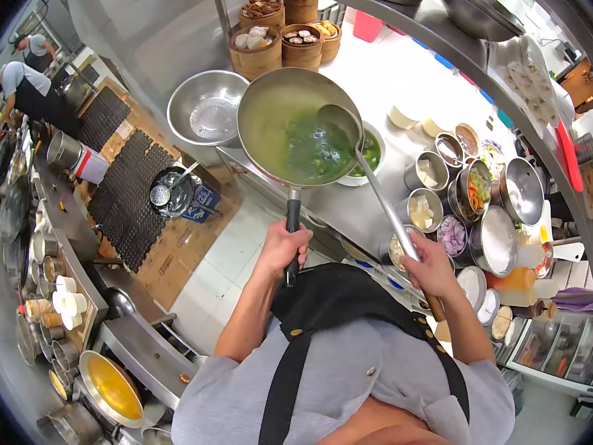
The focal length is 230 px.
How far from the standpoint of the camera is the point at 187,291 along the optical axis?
1.373 meters

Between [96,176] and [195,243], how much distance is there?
116.5 cm

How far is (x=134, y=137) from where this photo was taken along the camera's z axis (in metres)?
1.485

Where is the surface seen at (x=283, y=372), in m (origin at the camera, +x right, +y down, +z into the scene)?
(-0.014, 0.150, 0.194)

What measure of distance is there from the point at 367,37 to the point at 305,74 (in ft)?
6.629

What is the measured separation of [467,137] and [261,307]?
842mm

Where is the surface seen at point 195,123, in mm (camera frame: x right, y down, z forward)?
(-302, -290, 587)

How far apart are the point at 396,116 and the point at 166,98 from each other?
0.752 meters

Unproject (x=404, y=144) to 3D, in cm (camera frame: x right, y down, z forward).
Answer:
(36.3, -25.9, 67.8)

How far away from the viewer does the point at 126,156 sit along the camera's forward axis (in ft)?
4.764

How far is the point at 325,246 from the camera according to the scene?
1.018m

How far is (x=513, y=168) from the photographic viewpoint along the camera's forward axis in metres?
0.454

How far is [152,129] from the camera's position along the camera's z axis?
1.519m

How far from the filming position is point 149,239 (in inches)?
54.51

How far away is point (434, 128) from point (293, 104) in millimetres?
521

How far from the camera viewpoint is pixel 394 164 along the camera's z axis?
2.140ft

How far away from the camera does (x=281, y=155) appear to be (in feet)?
1.663

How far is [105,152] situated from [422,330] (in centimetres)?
237.3
